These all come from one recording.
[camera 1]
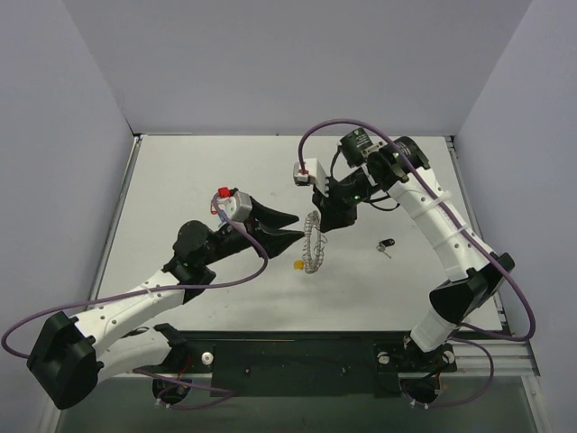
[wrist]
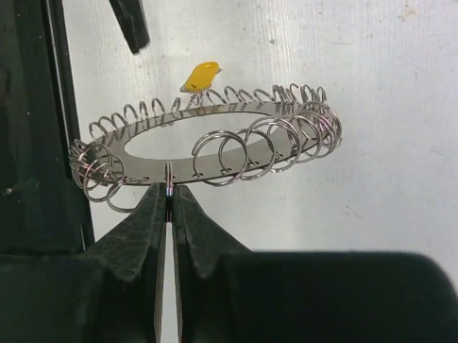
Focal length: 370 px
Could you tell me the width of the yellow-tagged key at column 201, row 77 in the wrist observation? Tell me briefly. Probably around 0.024 m.
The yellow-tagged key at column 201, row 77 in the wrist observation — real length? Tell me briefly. Probably 0.040 m.
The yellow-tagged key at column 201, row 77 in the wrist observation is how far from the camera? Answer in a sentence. The camera is 0.396 m from the yellow-tagged key at column 201, row 77 in the wrist observation.
